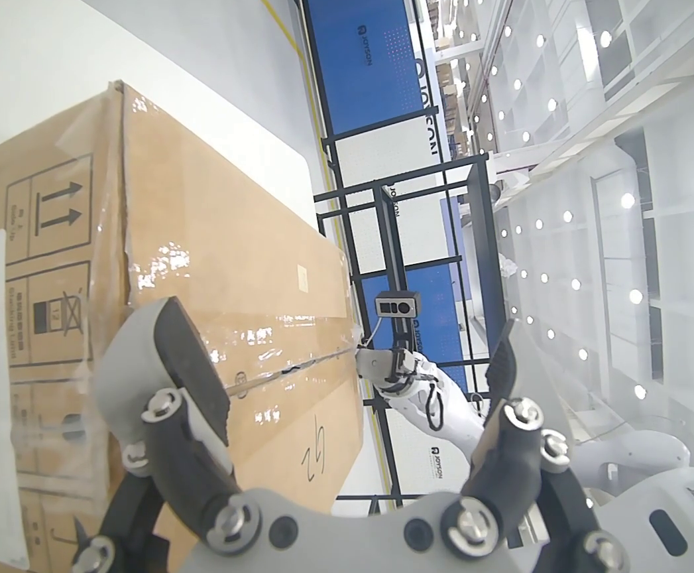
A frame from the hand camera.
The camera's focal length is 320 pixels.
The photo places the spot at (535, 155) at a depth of 420.1 centimeters.
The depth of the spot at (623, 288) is 368.8 centimeters.
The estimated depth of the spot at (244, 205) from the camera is 19.2 centimeters.
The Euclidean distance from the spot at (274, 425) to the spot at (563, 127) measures 511.0 centimeters.
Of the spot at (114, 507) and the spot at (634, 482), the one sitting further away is the spot at (634, 482).
